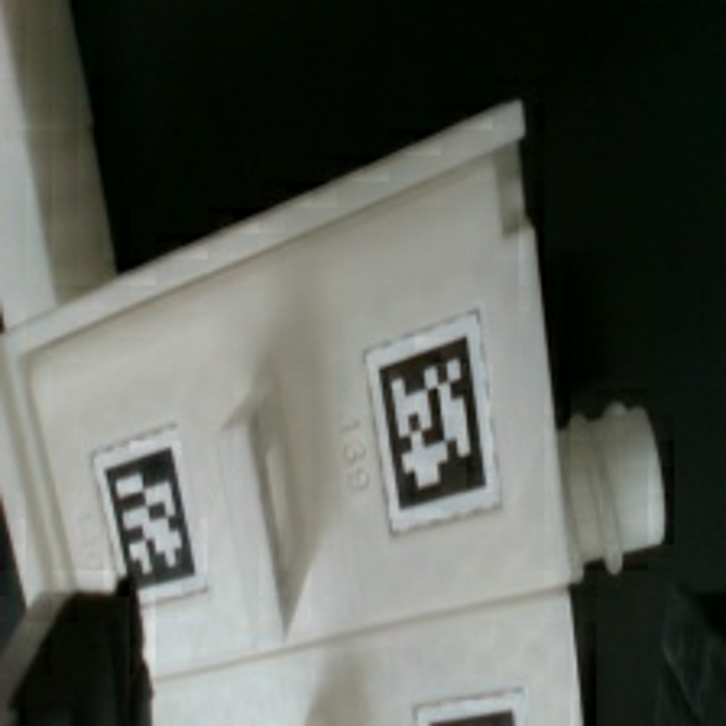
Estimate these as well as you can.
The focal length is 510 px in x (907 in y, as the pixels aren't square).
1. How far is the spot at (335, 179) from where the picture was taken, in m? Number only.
0.167
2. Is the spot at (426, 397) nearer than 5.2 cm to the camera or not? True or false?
false
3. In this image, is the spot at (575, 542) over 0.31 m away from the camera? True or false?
false
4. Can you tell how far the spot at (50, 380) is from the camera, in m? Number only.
0.131
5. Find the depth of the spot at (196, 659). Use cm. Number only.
13.6
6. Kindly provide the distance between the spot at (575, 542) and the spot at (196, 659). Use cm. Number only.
9.9
